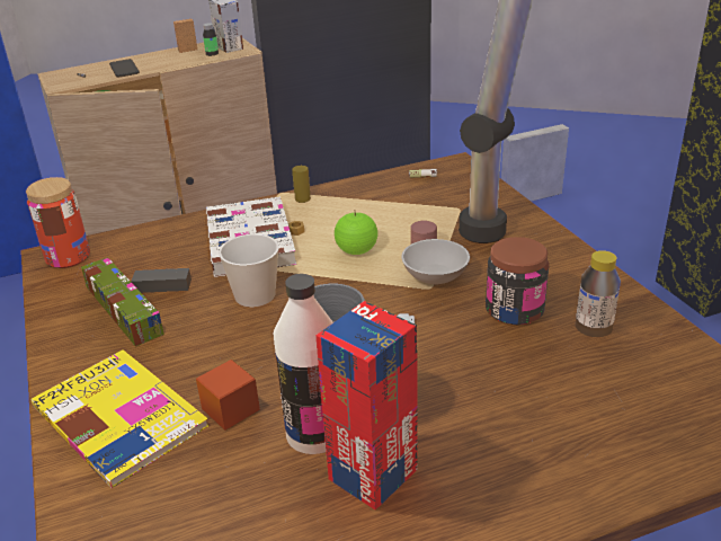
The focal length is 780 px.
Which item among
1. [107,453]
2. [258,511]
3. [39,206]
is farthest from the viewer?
[39,206]

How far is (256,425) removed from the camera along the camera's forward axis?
3.060 ft

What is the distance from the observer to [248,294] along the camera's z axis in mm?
1125

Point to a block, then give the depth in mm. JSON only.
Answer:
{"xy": [228, 393], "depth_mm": 906}

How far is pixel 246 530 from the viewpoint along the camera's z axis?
0.80 metres

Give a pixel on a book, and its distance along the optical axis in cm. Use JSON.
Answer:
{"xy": [118, 416], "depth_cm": 93.6}

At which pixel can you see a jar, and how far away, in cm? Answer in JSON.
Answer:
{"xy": [58, 222], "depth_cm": 120.6}

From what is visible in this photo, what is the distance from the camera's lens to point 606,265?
100.2 centimetres

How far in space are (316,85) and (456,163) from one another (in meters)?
1.49

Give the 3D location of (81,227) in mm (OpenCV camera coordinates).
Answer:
(-453, -71, 1248)

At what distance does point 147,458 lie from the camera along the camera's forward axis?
881 millimetres

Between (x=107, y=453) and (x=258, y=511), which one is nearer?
(x=258, y=511)

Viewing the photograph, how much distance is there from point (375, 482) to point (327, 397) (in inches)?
4.06

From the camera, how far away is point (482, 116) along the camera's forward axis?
1159 millimetres

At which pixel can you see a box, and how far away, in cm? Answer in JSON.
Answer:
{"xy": [123, 301], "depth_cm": 109.6}

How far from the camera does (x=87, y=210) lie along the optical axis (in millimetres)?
2478

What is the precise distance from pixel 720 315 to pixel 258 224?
174.1 centimetres

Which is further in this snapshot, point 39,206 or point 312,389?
point 39,206

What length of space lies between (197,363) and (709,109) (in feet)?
5.84

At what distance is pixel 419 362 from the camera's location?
3.351 feet

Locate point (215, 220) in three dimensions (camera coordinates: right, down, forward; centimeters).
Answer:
(-24.6, -8.5, 131.6)
